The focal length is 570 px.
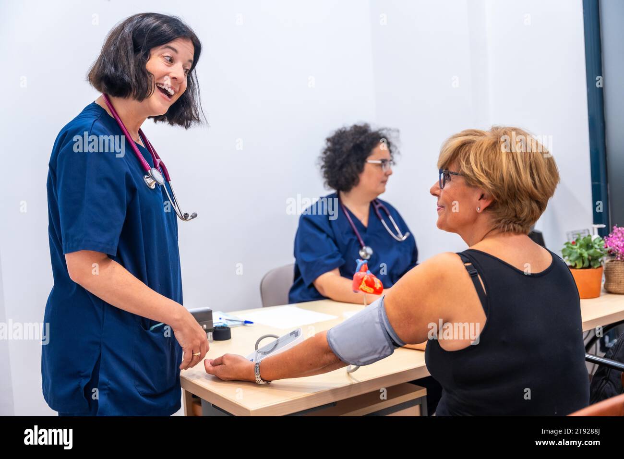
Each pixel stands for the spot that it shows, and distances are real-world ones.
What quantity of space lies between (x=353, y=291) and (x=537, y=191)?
50.1 inches

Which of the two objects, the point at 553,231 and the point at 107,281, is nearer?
the point at 107,281

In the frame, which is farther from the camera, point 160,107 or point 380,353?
point 160,107

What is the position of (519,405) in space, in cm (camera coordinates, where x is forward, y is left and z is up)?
(120, -44, -37)

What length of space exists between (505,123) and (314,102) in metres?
1.11

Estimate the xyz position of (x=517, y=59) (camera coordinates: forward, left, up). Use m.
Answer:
(2.99, -1.08, 0.89)

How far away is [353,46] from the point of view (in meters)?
3.60

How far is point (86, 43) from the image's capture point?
2639 millimetres

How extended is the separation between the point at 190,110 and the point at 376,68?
6.86ft

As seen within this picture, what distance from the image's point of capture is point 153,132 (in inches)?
112

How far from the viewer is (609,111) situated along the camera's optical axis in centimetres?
265

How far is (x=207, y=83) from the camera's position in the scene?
3.02 m

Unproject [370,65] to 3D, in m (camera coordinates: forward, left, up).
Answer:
(3.68, -0.38, 1.06)

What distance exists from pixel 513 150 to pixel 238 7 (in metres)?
2.28

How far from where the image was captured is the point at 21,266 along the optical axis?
248cm

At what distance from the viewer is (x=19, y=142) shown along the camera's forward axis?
2.48 metres

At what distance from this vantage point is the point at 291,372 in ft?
4.54

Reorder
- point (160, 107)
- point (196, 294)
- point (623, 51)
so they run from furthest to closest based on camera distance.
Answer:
point (196, 294) → point (623, 51) → point (160, 107)

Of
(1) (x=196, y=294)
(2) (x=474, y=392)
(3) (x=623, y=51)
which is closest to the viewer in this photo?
(2) (x=474, y=392)

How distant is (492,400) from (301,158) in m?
2.37

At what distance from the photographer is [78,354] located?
1.38 m

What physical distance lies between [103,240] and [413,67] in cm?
252

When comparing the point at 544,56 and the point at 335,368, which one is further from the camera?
the point at 544,56
